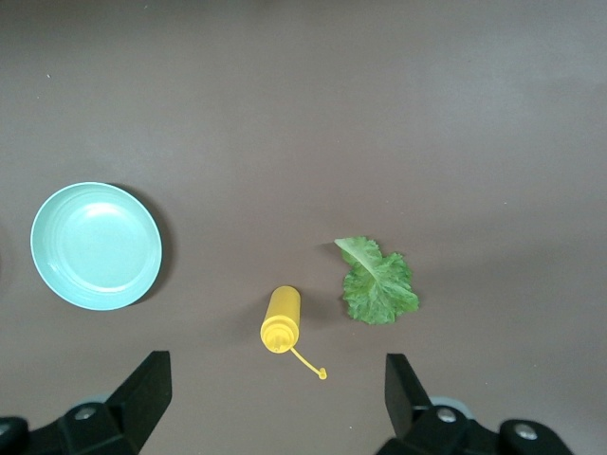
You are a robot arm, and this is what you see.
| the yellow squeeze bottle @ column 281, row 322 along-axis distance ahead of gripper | 10.8 inches |
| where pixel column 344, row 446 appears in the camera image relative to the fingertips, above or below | below |
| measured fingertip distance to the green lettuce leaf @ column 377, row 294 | 16.9 inches |
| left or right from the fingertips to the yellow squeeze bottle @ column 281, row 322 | left |
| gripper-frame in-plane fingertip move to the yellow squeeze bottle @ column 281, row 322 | 0.7 inches to the left, then 3.4 inches down |
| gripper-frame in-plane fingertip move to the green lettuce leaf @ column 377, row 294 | 5.0 inches to the right, then 3.5 inches down |
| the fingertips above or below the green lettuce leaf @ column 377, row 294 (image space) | below |
